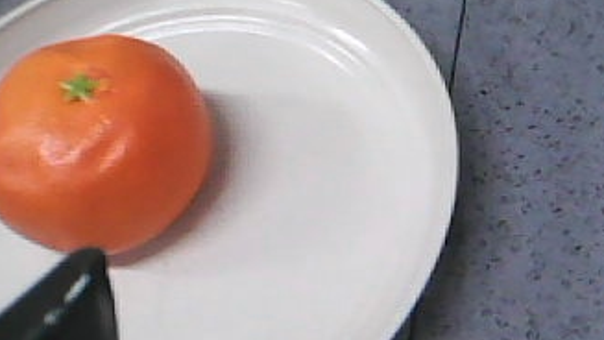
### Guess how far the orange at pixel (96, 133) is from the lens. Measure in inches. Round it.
About 11 in

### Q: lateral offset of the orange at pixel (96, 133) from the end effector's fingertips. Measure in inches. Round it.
3 in left

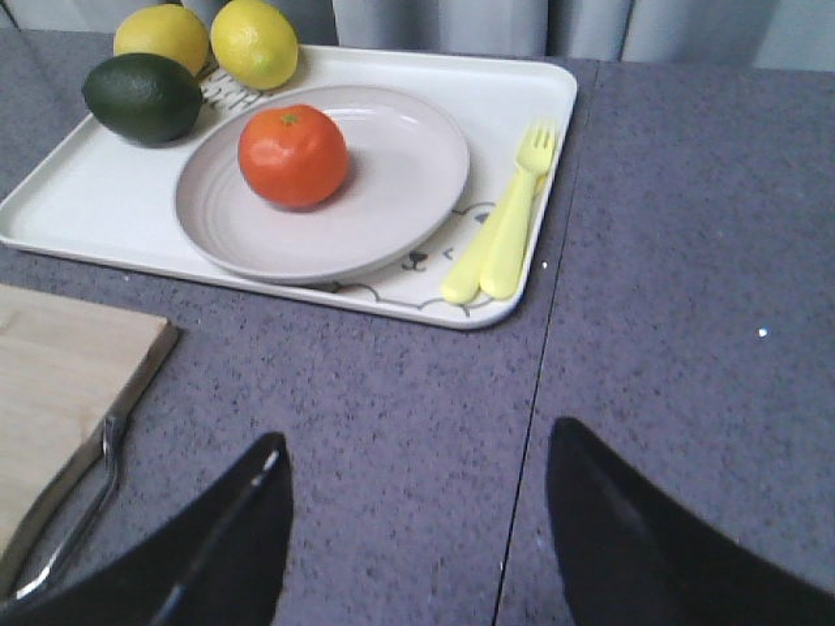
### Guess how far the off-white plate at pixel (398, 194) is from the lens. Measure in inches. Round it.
About 17 in

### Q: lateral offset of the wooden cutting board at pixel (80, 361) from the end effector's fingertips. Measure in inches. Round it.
7 in left

